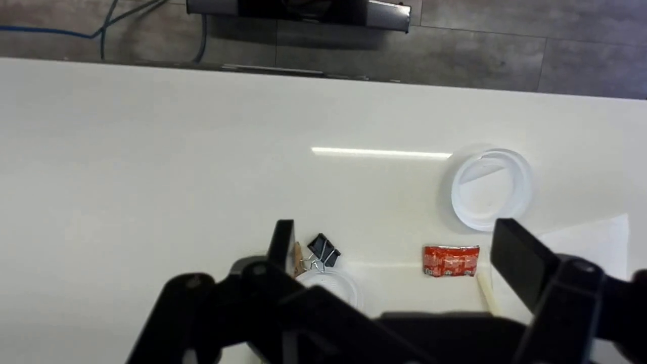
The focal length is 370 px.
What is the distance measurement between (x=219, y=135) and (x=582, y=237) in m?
0.429

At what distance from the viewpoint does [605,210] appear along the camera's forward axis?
0.437 meters

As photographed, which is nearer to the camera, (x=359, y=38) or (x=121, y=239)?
(x=121, y=239)

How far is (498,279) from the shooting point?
436mm

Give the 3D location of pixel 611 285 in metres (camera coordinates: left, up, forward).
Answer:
(-0.087, -0.031, 0.113)

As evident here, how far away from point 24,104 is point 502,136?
471 mm

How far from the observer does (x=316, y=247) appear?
1.287ft

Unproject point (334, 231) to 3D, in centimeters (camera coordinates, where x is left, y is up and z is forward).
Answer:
(-1.0, -5.1, 39.9)

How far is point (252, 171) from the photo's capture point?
374mm

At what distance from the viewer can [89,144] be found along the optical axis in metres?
0.353

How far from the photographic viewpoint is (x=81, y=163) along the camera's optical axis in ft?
1.169

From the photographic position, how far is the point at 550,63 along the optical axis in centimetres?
132.8

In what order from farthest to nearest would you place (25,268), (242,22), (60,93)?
1. (242,22)
2. (25,268)
3. (60,93)

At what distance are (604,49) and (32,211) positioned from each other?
1698 mm

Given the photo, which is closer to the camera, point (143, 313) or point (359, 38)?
point (143, 313)

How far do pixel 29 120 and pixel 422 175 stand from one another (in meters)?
0.385

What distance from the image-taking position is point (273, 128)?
1.209 ft
